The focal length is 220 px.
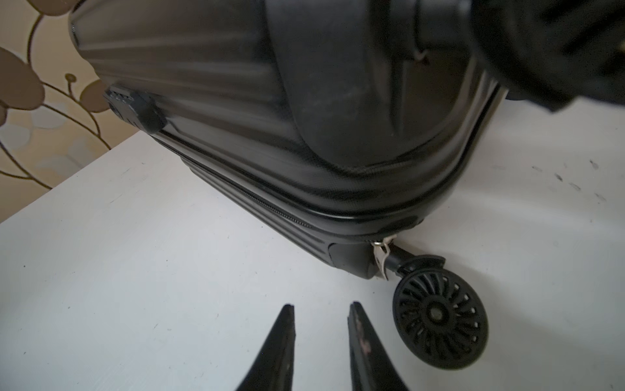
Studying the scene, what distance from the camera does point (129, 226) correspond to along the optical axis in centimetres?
31.9

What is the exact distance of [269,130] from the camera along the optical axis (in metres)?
0.09

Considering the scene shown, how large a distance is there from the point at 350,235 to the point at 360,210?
0.78 inches

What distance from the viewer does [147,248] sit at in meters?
0.28

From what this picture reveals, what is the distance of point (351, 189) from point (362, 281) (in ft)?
0.44

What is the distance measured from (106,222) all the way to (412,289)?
1.423 feet

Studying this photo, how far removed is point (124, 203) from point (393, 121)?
1.466 ft

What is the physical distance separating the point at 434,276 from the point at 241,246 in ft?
0.63

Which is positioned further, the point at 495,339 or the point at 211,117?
the point at 495,339

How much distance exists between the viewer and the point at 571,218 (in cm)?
18.7

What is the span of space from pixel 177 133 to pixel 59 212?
399 millimetres

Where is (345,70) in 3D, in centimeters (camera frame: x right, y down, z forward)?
(0.8, -3.0, 5.7)

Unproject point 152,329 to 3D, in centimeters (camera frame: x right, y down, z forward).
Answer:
(-15.6, 12.3, 21.2)

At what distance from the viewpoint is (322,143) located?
73 mm

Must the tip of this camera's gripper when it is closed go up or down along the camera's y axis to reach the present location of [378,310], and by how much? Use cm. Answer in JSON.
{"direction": "down", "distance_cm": 3.8}

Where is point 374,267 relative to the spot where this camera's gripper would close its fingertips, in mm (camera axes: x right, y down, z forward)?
(47, 3, 75)

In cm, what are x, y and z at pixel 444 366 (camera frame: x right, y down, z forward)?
(8.6, 10.5, 14.2)

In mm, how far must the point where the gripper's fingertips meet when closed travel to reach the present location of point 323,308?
103

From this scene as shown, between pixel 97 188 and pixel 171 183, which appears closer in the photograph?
pixel 171 183

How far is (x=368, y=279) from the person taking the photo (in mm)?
195

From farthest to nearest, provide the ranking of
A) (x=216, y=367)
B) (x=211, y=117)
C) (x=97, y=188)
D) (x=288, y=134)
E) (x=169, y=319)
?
(x=97, y=188) → (x=169, y=319) → (x=216, y=367) → (x=211, y=117) → (x=288, y=134)

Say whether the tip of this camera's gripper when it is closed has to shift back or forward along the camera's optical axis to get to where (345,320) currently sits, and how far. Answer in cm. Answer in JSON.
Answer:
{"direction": "forward", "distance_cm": 8.4}

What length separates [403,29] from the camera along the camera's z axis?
50 mm

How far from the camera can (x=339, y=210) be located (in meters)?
0.10

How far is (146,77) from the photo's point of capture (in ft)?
0.47

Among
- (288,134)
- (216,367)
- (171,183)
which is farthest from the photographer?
(171,183)
